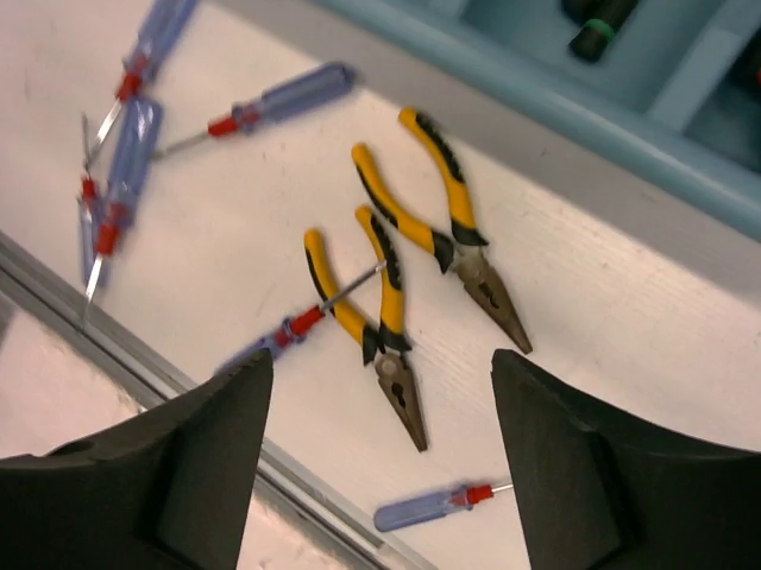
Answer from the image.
Moving leftward in the image from the small screwdriver at [326, 83], is the gripper heading toward or away from the blue-and-red screwdriver at [164, 23]?
Toward
If the gripper sweeps from the far left of the camera view to the far right, does it pass the blue-and-red screwdriver at [164, 23] before or after passing its current position?
Before
